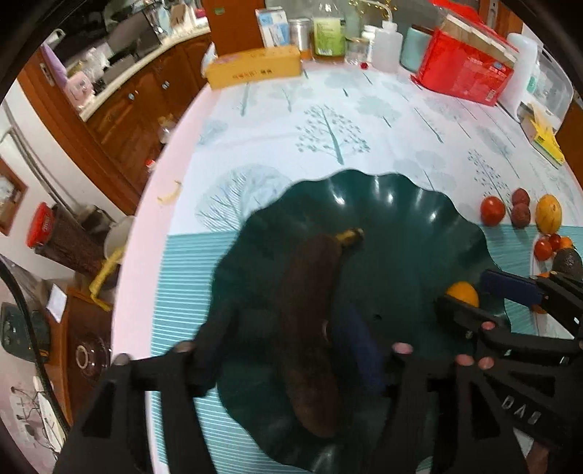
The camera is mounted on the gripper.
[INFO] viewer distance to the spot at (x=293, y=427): 10.9 centimetres
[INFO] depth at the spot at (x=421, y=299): 14.9 centimetres
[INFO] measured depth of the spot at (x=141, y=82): 86.1 centimetres
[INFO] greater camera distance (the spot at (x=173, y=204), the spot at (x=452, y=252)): The spot at (x=173, y=204)
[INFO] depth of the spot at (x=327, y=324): 12.5 centimetres
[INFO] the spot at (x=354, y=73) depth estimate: 33.5 centimetres
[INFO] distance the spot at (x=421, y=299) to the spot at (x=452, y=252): 5.3 centimetres
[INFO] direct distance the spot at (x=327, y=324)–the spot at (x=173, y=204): 19.8 centimetres
